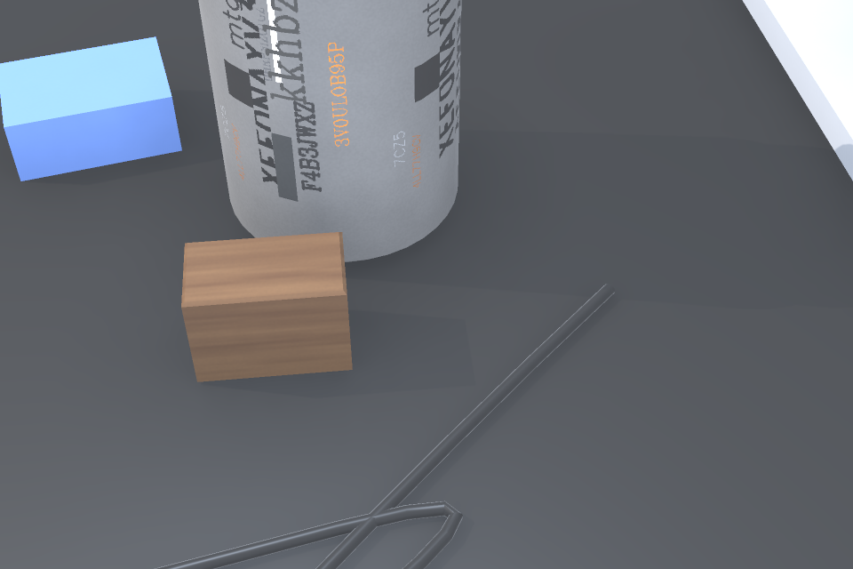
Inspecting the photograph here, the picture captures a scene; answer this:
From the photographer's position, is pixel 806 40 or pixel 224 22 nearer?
pixel 224 22

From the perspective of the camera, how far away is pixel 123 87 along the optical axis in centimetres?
38.0

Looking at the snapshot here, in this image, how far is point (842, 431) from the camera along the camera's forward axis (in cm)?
31.2

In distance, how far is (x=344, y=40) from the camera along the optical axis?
0.294 meters

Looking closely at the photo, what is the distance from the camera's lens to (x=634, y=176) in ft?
1.254

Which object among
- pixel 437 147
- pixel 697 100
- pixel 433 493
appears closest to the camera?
pixel 433 493

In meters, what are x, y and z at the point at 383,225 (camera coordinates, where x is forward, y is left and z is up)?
(0.340, 0.012, 0.017)

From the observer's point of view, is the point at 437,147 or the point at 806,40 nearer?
the point at 437,147

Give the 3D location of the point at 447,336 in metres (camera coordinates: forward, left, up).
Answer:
(0.335, -0.006, -0.014)

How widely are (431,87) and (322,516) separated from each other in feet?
0.374

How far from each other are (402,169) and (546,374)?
68 millimetres

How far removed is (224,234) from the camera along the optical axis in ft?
1.195

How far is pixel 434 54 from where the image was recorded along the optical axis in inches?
12.30

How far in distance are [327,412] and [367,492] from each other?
2.7 centimetres

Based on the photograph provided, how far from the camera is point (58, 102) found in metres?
0.375

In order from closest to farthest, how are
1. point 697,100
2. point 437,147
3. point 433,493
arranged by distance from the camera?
point 433,493
point 437,147
point 697,100

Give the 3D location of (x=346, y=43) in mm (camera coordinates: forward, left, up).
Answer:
(295, 20, 59)

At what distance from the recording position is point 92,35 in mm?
438

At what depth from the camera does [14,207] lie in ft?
1.223

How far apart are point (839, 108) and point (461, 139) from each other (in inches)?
4.77

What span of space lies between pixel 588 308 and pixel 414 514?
0.083 meters

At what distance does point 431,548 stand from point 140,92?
7.03 inches
